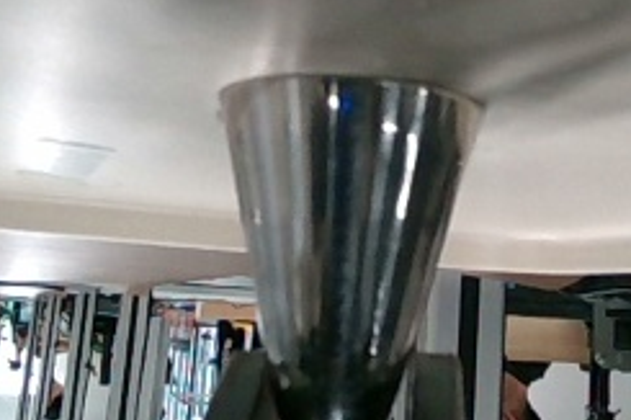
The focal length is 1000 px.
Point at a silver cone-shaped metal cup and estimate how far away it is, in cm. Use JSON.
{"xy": [346, 163], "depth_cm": 13.8}
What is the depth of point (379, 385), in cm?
13.9
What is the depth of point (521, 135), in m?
0.176
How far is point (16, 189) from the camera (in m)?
0.286
